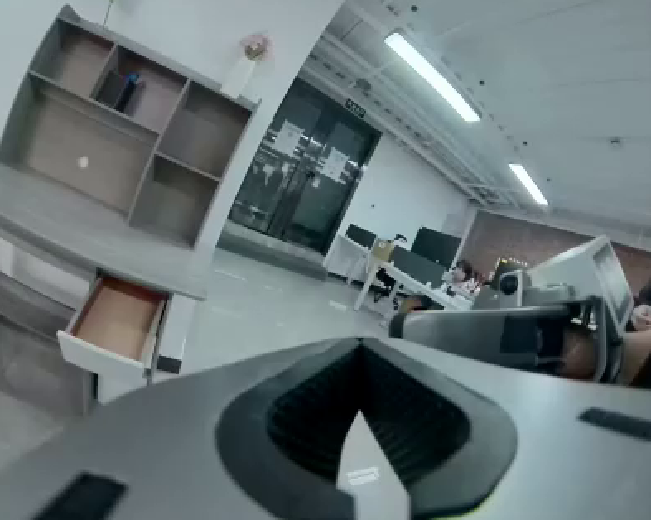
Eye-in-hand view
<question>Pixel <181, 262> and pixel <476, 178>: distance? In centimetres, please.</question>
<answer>Around 482.4 centimetres.</answer>
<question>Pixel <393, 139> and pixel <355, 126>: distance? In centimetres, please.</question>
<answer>Around 73.9 centimetres.</answer>
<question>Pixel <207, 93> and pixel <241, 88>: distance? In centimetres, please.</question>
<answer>Around 11.8 centimetres.</answer>
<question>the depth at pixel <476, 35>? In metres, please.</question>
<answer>Around 1.286 metres.</answer>
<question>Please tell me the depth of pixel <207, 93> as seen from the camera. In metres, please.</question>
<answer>Around 0.724 metres.</answer>
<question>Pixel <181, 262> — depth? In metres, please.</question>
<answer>Around 0.698 metres.</answer>
